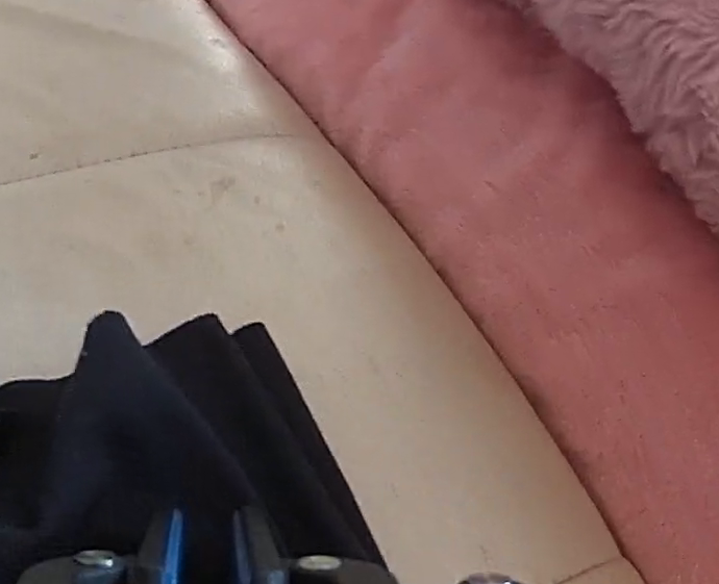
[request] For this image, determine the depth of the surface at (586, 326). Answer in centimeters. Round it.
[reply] 22 centimeters, roughly.
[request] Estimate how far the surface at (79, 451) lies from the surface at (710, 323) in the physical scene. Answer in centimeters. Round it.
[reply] 17 centimeters
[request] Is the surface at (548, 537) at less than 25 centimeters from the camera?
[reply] yes
